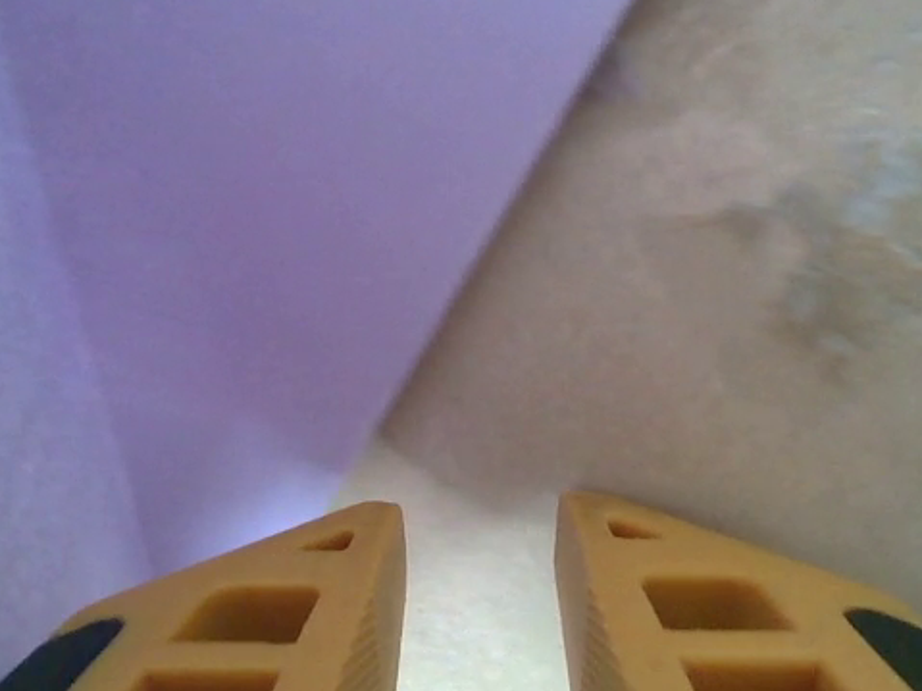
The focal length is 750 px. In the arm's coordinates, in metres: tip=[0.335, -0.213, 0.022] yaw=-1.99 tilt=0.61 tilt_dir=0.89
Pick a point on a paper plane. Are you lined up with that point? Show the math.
Paper plane: at (245, 87)
Going straight down, the gripper lands at: (505, 500)
Gap right in the picture: about -0.035 m
Gap up in the picture: about 0.052 m
Picture right, in the arm's axes = (cos(yaw), sin(yaw)) = (cos(-1.99), sin(-1.99)) = (-0.407, -0.913)
Picture up, in the arm's axes = (-sin(yaw), cos(yaw)) = (0.913, -0.407)
Move = gap right * picture right + gap up * picture up = -0.035 * (-0.407, -0.913) + 0.052 * (0.913, -0.407) = (0.062, 0.011) m
Target = tip + move = (0.335, -0.213) + (0.062, 0.011) = (0.397, -0.202) m
Distance to move = sqrt(0.062^2 + 0.011^2) = 0.063 m
Lined up (within 0.02 m)? 0.063 >= 0.02, so no
